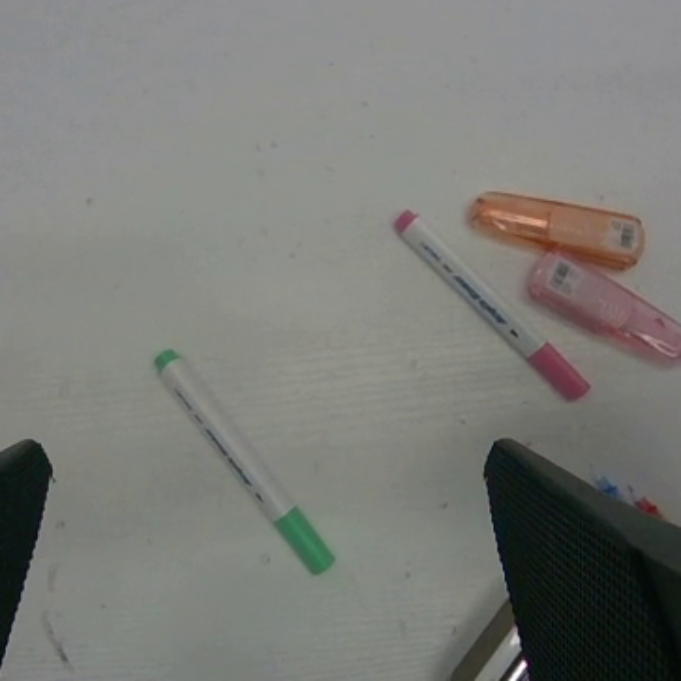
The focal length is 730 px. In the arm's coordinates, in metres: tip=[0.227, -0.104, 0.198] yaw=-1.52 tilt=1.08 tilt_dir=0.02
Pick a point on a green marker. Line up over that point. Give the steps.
Green marker: at (244, 460)
Spot straight below the gripper: (254, 522)
Offset right in the picture ≈ -0.005 m
Offset up in the picture ≈ 0.026 m
Picture right, in the arm's axes = (cos(yaw), sin(yaw)) = (cos(-1.52), sin(-1.52)) = (0.051, -0.999)
Picture up, in the arm's axes = (-sin(yaw), cos(yaw)) = (0.999, 0.051)
Move = offset right × picture right + offset up × picture up = -0.005 × (0.051, -0.999) + 0.026 × (0.999, 0.051) = (0.026, 0.006) m
New position = tip + move = (0.227, -0.104) + (0.026, 0.006) = (0.253, -0.098) m
Length of the move = √(0.026² + 0.006²) = 0.027 m
Lined up to begin with (within 0.02 m)? 0.027 ≥ 0.02, so no
